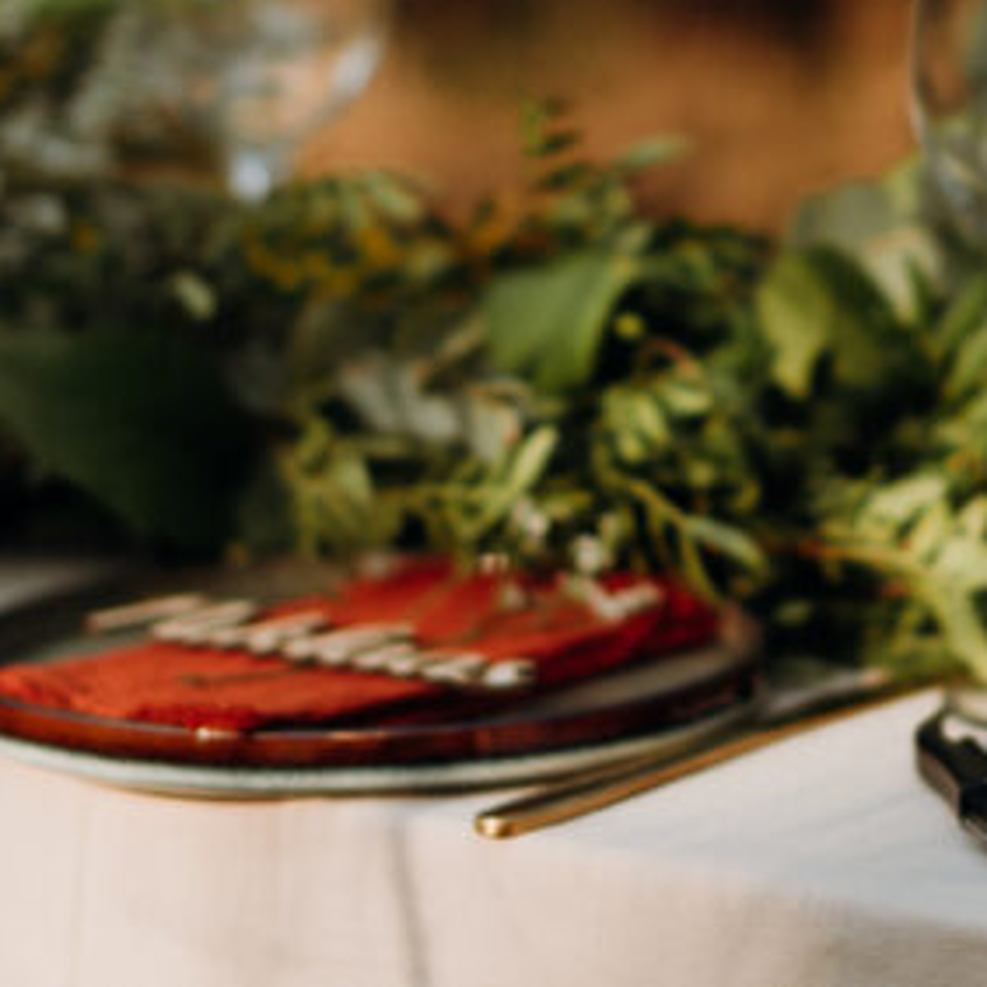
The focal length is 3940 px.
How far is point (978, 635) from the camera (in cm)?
100.7
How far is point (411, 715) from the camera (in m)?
0.954
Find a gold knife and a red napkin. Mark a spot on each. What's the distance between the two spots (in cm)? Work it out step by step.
Gold knife: pixel (691, 757), depth ≈ 95.5 cm
Red napkin: pixel (372, 698), depth ≈ 95.0 cm
Difference across the image ≈ 7.8 cm
Depth difference = 95.5 - 95.0 = 0.5 cm
Distance = √(difference across the image² + depth difference²) = √(7.8² + 0.5²) = 7.8 cm
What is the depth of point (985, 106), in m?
0.993
